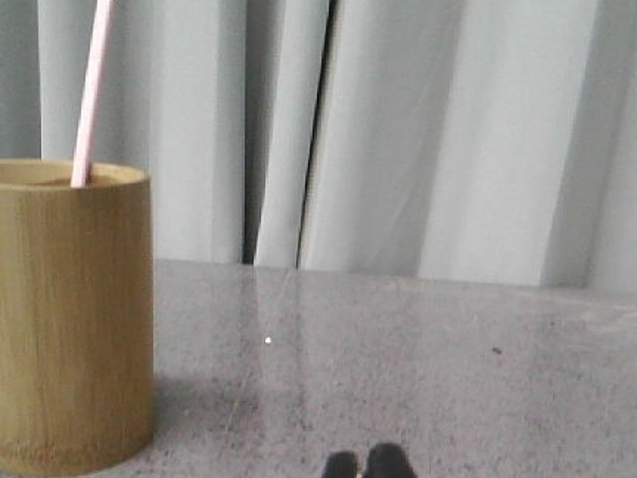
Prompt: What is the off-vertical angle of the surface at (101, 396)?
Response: Roughly 3 deg.

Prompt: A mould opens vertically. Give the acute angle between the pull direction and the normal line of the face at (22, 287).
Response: Roughly 89 deg.

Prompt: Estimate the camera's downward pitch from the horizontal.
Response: Roughly 12 deg.

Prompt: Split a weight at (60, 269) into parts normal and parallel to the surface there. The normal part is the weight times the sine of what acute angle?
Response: Roughly 0 deg.

